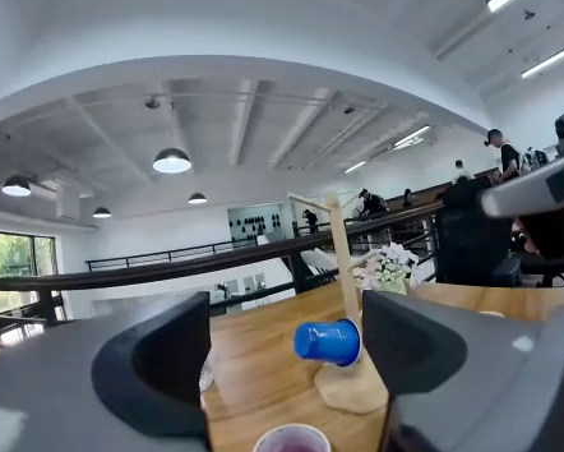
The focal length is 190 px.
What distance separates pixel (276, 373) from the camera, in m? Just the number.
0.35
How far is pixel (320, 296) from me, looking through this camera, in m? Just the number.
0.73
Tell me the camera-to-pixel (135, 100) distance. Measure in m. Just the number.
2.32
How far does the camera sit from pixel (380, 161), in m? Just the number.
6.35
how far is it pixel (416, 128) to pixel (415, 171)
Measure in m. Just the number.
1.43
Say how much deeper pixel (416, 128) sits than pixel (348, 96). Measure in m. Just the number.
1.28
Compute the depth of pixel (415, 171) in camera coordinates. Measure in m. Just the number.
5.32
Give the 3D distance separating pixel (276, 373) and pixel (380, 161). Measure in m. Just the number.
7.52
